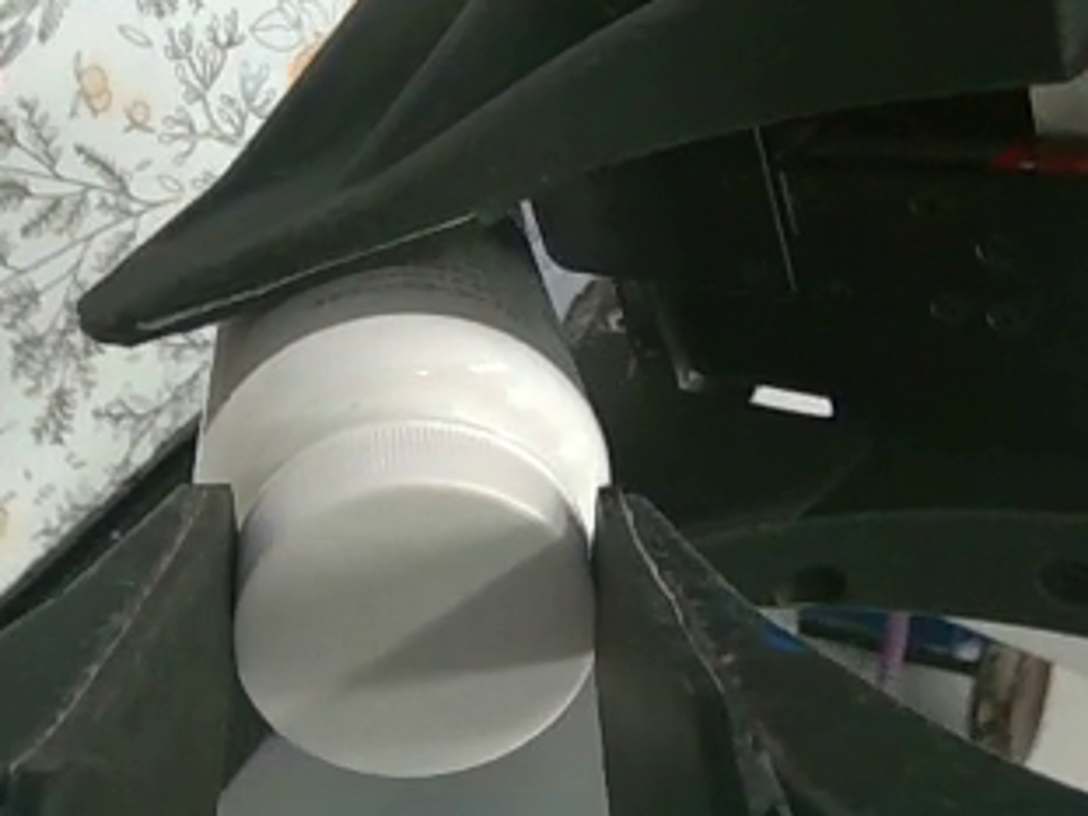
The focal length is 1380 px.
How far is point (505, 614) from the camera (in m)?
0.142
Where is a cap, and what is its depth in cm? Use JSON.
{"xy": [411, 572], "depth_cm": 13.9}
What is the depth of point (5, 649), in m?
0.097
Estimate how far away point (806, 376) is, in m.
0.202
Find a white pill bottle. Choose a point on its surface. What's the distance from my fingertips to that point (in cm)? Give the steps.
Where the fingertips would meet: pixel (414, 522), depth ≈ 14.9 cm
White pill bottle: pixel (404, 439), depth ≈ 14.0 cm
Ahead = object depth - fingertip depth = 14.0 - 14.9 = -0.9 cm
Right of the fingertips ≈ -0.1 cm
Down from the fingertips ≈ -1.0 cm
Distance = √(ahead² + right² + down²) = √((-0.9)² + (-0.1)² + (-1.0)²) = 1.3 cm
